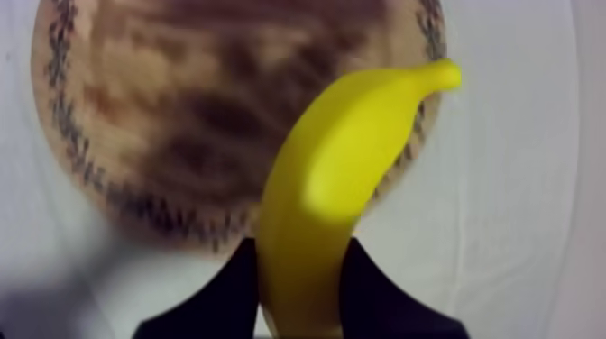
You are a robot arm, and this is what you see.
is pixel (540, 139) more distant from the lens than pixel (113, 22)
Yes or no?
yes
is pixel (555, 189) more distant from the lens than pixel (141, 206)
Yes or no?
yes
is pixel (260, 103) more distant from the lens than pixel (503, 66)
Yes or no?
no
Give the 3D distance separating pixel (141, 206) and pixel (540, 139). A rough figure will do.
around 37 centimeters
How far is pixel (435, 108) from where the picture was taken? A rough figure will do.
around 26 centimeters
